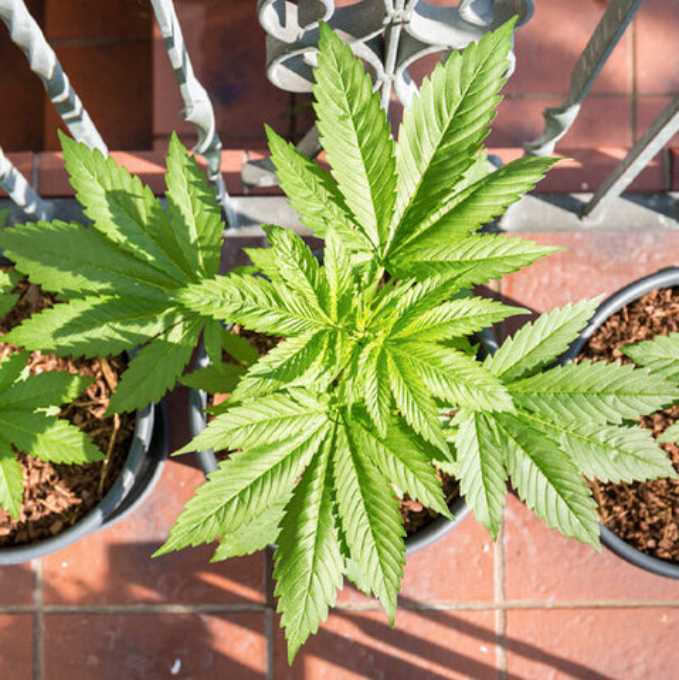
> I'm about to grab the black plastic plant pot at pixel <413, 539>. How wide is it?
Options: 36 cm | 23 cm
23 cm
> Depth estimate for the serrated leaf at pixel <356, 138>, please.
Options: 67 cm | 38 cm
67 cm
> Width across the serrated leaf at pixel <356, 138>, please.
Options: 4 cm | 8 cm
4 cm
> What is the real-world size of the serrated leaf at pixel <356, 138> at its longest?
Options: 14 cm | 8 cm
14 cm
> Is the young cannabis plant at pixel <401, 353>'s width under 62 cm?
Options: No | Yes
Yes
